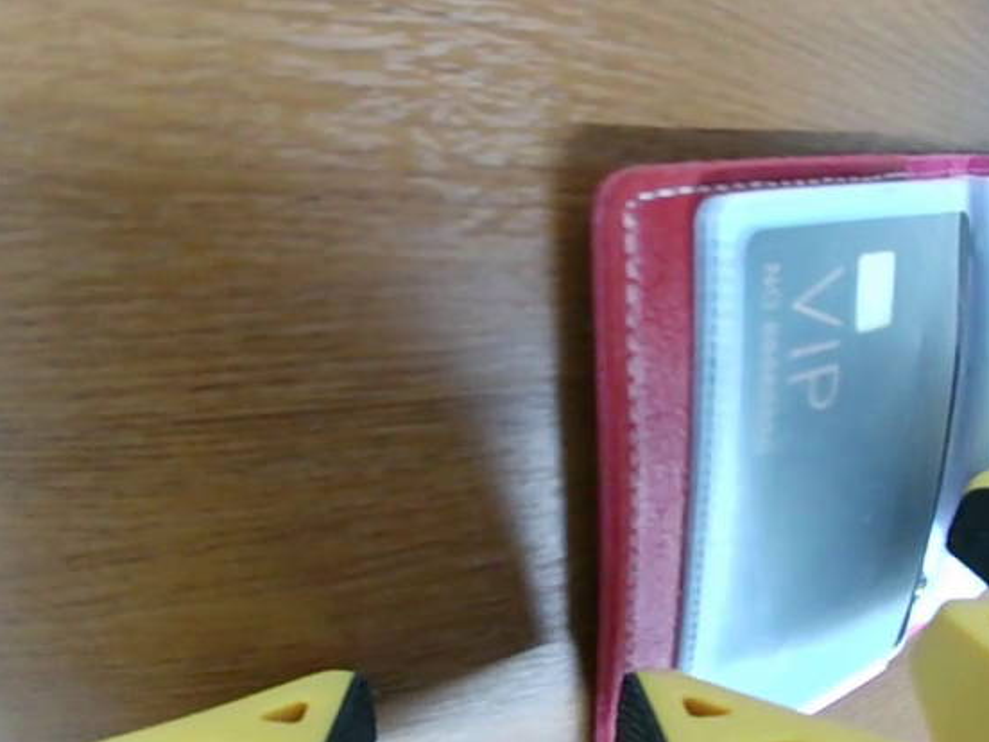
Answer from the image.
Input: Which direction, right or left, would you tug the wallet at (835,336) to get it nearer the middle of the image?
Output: left
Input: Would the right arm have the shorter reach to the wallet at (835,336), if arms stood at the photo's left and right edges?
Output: yes
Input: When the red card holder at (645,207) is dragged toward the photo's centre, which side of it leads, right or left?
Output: left
